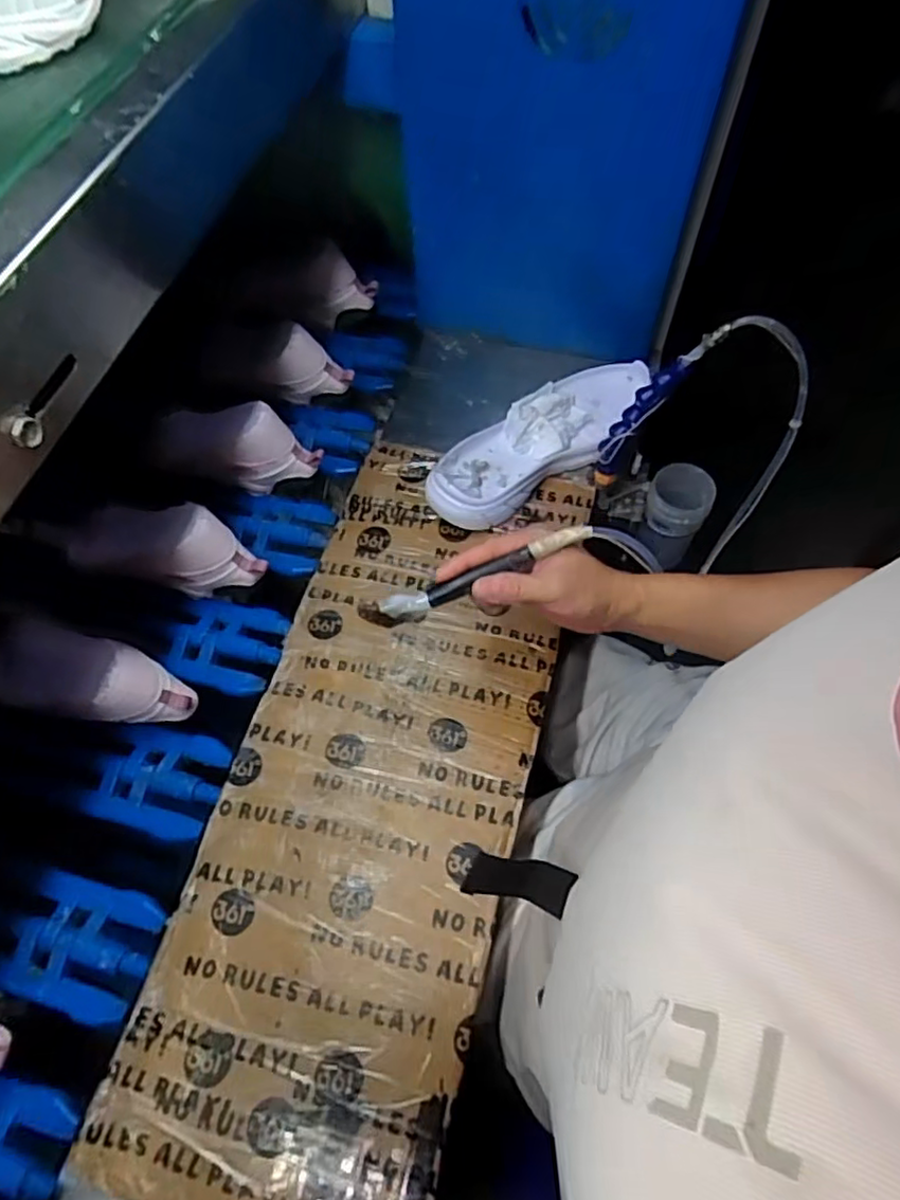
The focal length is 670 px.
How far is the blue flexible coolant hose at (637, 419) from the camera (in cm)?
66.5
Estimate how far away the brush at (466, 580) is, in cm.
50.4
